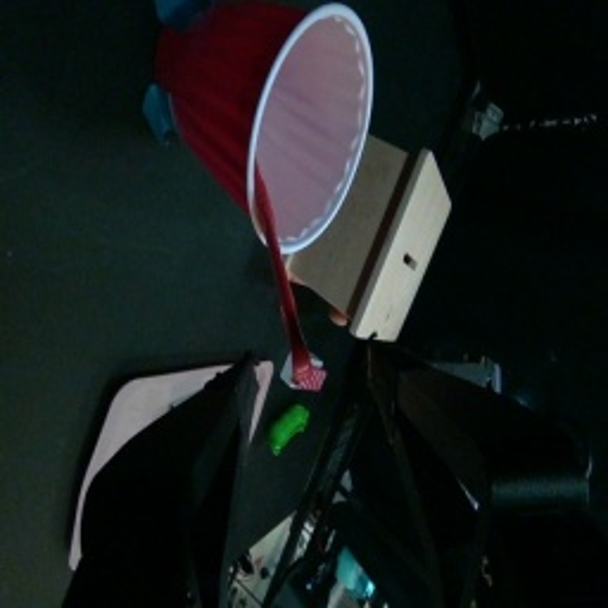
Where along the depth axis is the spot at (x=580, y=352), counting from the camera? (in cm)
About 71.1 centimetres
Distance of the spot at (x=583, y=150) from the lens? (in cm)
About 72.9 centimetres
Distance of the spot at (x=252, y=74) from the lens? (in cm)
About 16.3 centimetres
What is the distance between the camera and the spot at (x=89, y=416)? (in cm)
About 28.4 centimetres
